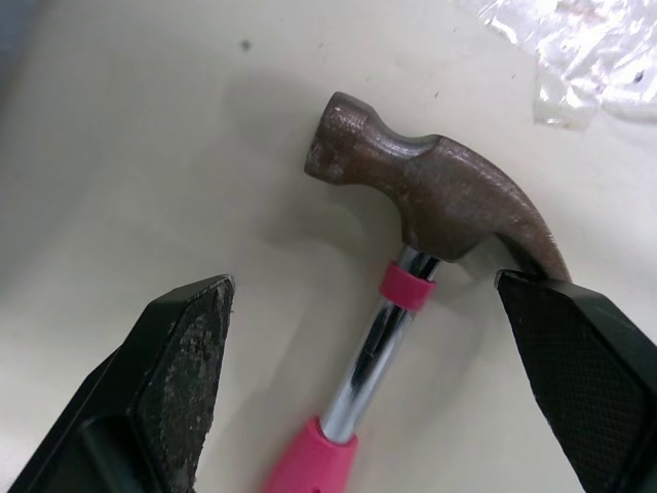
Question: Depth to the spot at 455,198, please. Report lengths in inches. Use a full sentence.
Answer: From the lens, the spot at 455,198 is about 3.3 in away.

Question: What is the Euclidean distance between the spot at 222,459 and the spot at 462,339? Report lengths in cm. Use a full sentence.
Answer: The estimated distance from the spot at 462,339 to the spot at 222,459 is 7.4 cm.

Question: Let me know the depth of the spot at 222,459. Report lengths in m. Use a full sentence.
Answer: The distance between the lens and the spot at 222,459 is 0.112 m.

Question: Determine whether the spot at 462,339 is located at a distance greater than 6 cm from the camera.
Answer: Yes.

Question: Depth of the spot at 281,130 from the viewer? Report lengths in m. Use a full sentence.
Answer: The camera sees the spot at 281,130 at a depth of 0.095 m.

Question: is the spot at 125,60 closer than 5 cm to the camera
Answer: No.

